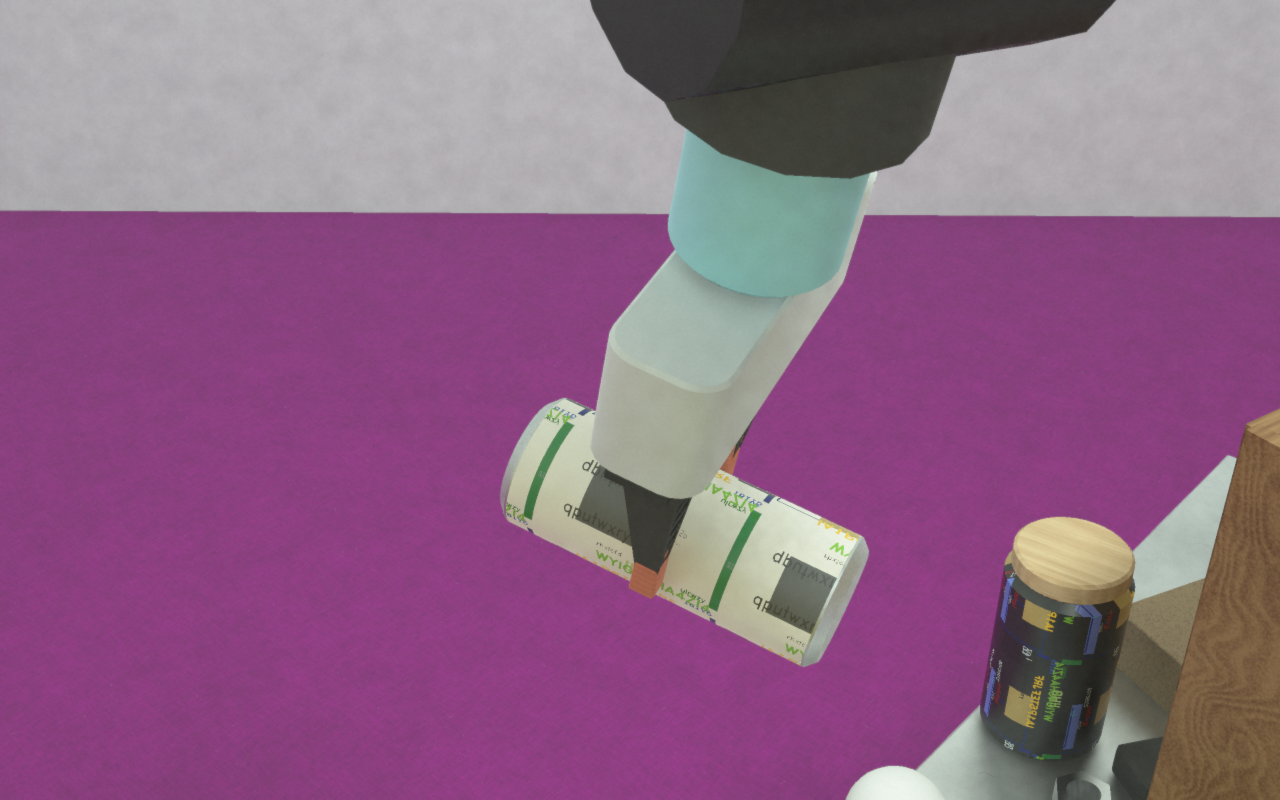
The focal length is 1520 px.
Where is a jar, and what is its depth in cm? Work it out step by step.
Location: (1057, 638)
Endpoints: (1028, 756), (1083, 520)
Size in the image = sqrt((1083 - 1028)**2 + (756 - 520)**2) = 242 px
Physical size ~ 15.5 cm
Distance from the camera = focal length * physical size / size in the image = 1520 * 15.5 / 242 = 97.4 cm
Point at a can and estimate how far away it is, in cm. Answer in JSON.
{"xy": [717, 547], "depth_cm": 54.8}
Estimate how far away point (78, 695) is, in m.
2.044
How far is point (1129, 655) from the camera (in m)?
1.038
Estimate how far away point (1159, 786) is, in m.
0.797
